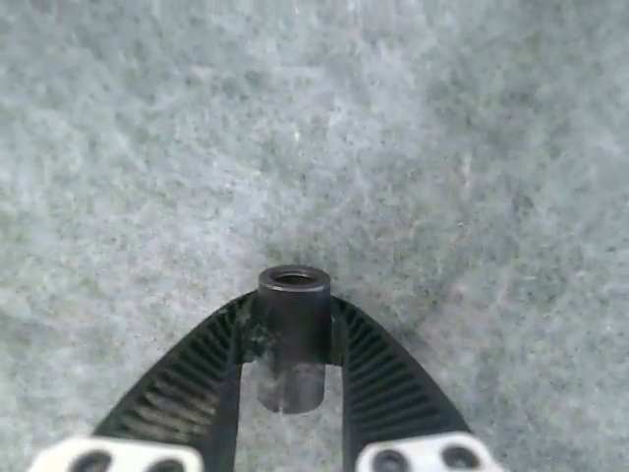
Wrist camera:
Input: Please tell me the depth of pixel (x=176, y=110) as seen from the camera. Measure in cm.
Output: Approximately 12.0cm
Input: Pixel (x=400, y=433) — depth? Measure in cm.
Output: Approximately 8.2cm
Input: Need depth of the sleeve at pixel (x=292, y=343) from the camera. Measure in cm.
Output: Approximately 10.9cm
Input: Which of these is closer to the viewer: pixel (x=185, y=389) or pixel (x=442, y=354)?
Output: Pixel (x=185, y=389)
